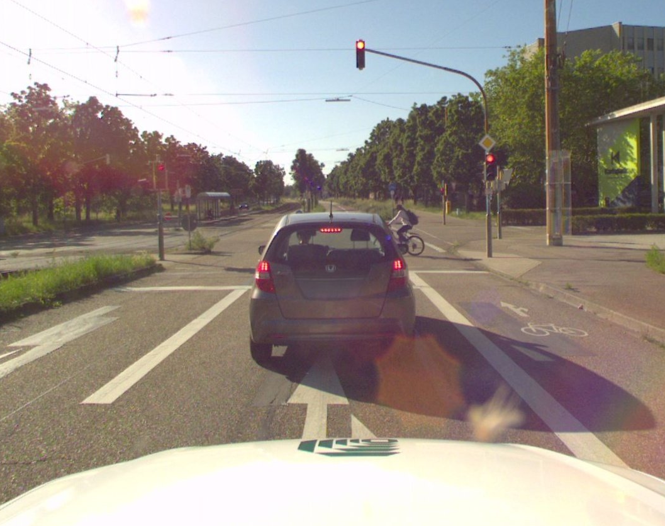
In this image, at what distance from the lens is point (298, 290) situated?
19.3ft

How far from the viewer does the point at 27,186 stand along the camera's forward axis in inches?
2177

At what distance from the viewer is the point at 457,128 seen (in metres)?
63.9

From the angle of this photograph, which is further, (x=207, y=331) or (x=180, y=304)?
(x=180, y=304)

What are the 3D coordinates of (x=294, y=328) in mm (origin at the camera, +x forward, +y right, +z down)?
(5886, -354, 593)

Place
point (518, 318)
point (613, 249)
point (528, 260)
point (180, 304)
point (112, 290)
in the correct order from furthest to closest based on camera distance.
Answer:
point (613, 249) → point (528, 260) → point (112, 290) → point (180, 304) → point (518, 318)

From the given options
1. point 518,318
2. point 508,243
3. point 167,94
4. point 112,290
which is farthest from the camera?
point 508,243

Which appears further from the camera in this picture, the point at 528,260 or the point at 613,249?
the point at 613,249

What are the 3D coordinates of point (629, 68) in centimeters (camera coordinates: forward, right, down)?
(5180, 2610, -1683)

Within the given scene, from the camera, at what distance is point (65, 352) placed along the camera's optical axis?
6.83 m

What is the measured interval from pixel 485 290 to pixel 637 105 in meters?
39.0

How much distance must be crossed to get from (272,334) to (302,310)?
36 cm

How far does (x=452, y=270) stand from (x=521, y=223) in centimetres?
2975

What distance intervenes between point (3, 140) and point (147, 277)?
1890 inches

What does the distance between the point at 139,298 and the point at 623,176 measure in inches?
1857

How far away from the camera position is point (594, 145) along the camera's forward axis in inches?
2256

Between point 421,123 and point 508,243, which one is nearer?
point 508,243

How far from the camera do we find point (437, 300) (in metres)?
10.4

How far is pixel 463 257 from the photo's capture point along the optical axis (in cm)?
1933

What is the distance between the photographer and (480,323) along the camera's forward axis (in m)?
8.16

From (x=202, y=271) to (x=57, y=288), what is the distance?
5.00 metres

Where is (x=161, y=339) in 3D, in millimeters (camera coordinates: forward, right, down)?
(7408, -2029, 875)

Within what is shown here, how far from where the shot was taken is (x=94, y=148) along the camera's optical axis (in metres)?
65.9
